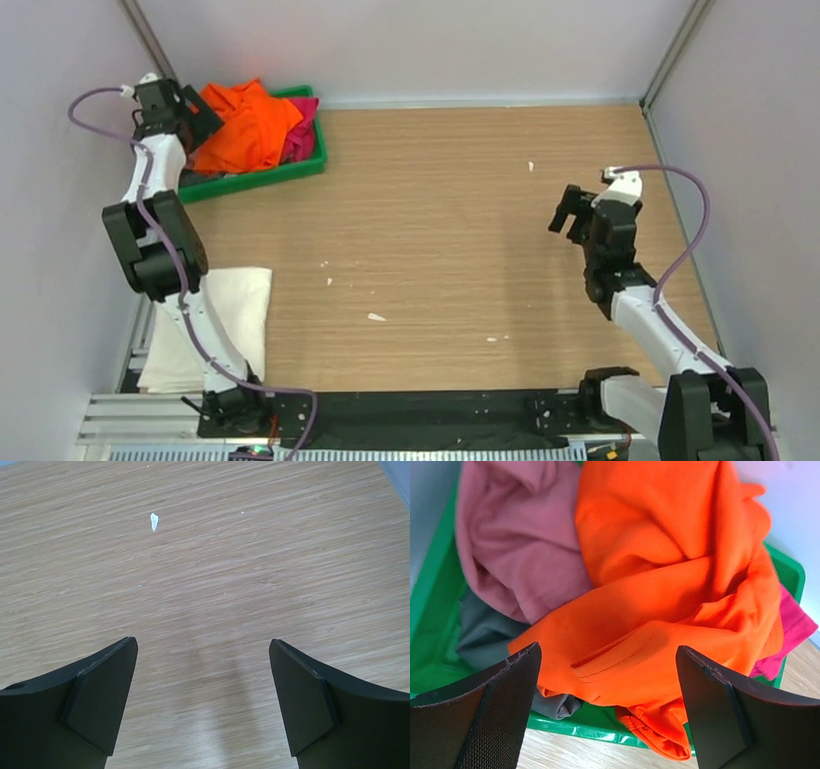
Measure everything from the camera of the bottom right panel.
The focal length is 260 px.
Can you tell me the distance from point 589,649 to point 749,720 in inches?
4.88

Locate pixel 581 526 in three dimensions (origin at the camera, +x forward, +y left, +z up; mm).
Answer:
(199, 27, 68)

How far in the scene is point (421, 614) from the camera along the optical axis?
173 millimetres

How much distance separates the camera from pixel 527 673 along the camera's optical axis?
123 millimetres

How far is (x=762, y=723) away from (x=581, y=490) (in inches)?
7.46

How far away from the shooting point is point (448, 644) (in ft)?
0.728

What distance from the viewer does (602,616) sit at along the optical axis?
0.594 feet

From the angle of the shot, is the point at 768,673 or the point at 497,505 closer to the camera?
the point at 497,505

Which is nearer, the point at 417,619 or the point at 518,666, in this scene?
the point at 518,666

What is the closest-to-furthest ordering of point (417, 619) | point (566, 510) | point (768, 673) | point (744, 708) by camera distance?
point (744, 708), point (417, 619), point (566, 510), point (768, 673)

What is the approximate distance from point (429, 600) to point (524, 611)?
63 millimetres

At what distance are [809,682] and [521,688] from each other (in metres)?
0.470

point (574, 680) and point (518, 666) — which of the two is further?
point (574, 680)

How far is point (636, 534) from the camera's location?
0.610 ft

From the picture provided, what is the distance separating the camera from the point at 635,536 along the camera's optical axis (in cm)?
18.6

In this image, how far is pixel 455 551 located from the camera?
0.186m

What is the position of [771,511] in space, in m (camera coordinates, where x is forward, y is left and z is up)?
(0.284, -0.176, 0.117)

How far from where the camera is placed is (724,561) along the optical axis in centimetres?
17.7

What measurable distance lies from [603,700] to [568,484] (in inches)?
6.91

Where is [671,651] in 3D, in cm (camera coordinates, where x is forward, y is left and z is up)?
(16.1, -3.6, -2.3)

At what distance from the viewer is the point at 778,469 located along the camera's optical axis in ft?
0.790

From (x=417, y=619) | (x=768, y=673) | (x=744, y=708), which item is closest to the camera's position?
(x=744, y=708)

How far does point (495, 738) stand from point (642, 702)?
0.455ft
